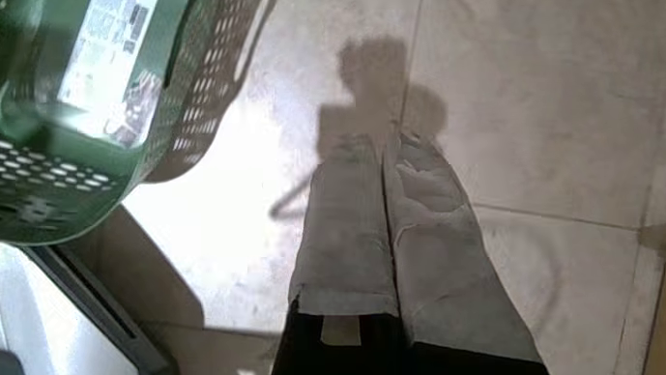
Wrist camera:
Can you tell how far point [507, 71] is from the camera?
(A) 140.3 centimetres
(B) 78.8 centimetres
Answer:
(B) 78.8 centimetres
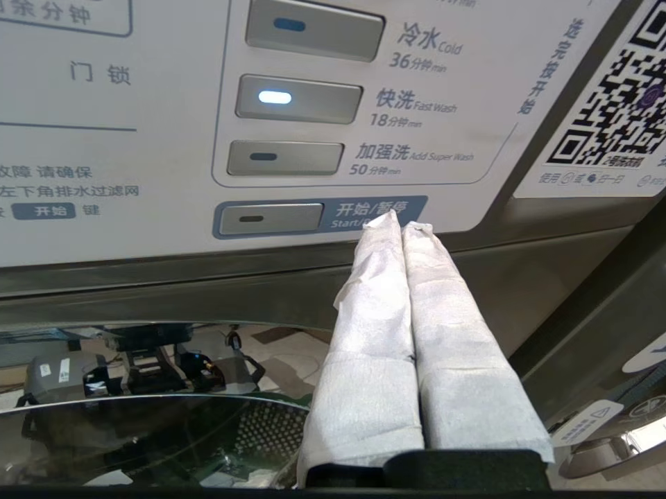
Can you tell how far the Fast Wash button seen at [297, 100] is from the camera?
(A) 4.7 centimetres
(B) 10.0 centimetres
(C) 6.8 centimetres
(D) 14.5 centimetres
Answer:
(B) 10.0 centimetres
